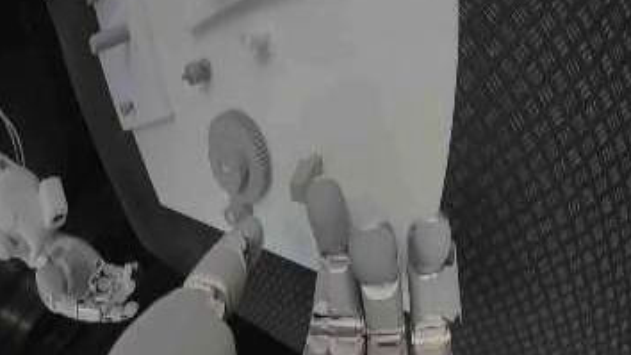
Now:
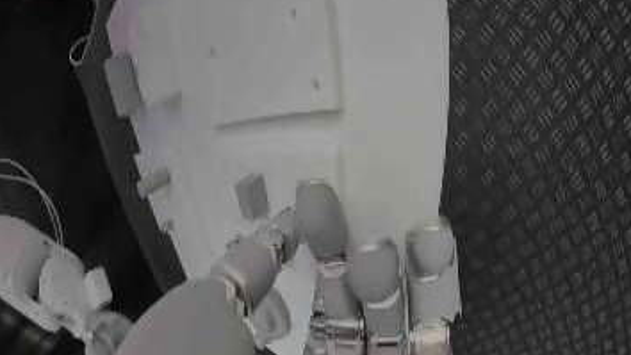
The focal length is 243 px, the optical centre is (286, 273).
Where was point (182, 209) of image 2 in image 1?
[143, 76]
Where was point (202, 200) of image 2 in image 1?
[162, 46]
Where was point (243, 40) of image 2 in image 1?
out of view
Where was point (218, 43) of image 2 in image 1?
out of view
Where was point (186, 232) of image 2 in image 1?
[147, 107]
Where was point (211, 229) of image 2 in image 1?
[172, 81]
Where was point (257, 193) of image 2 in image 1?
out of view
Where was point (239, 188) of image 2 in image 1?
out of view
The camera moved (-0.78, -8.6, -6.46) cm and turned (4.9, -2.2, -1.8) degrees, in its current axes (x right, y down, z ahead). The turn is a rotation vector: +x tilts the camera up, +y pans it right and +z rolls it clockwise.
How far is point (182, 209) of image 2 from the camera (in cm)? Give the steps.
Same point in image 1: (143, 76)
Lens distortion: too large to triangulate
Depth: about 26.3 cm
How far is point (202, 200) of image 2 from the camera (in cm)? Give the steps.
Same point in image 1: (162, 46)
Lens distortion: too large to triangulate
Depth: about 24.2 cm
